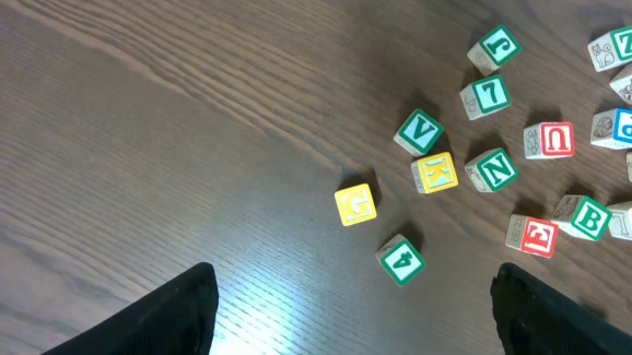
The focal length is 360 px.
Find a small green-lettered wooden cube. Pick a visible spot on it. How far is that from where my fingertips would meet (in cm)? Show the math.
Where the fingertips would meet: at (348, 284), depth ≈ 9.5 cm
Small green-lettered wooden cube: at (401, 261), depth ≈ 30.0 cm
Forward = object depth − fingertip depth = 30.0 − 9.5 = 20.5 cm
Right of the fingertips ≈ 4.3 cm
Down from the fingertips ≈ 5.3 cm
Total distance = √(forward² + right² + down²) = √(20.5² + 4.3² + 5.3²) = 21.6 cm
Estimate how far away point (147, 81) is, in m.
0.336
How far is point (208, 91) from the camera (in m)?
0.337
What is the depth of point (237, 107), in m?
0.337
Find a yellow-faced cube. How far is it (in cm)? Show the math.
Location: (353, 200)
Opposite edges: (351, 188), (360, 222)
Size in the image = √((360 − 351)² + (222 − 188)²) = 35 px
Real size ≈ 3.0 cm
Depth = focal length × real size / size in the image = 360 × 3.0 / 35 = 30.9 cm
